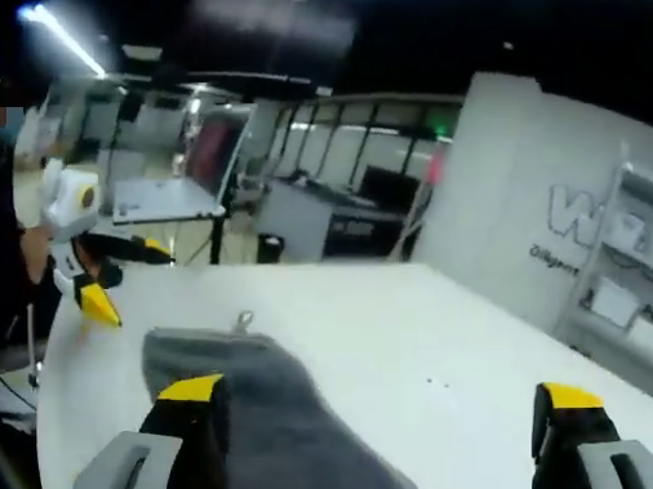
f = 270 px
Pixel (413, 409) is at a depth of thirty-three centimetres.
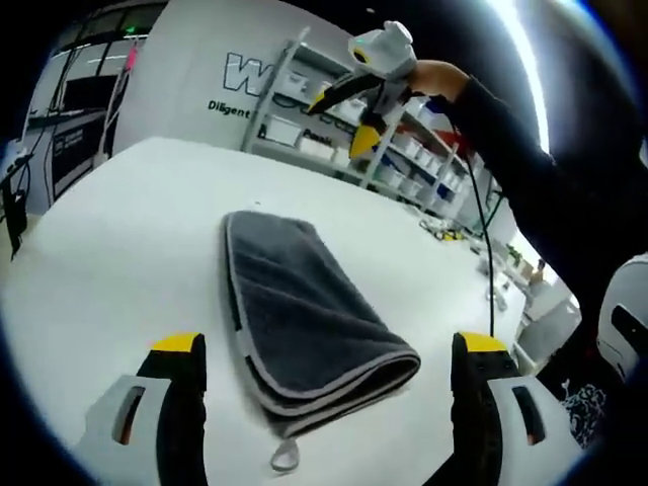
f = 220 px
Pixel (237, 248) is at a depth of twenty-seven centimetres.
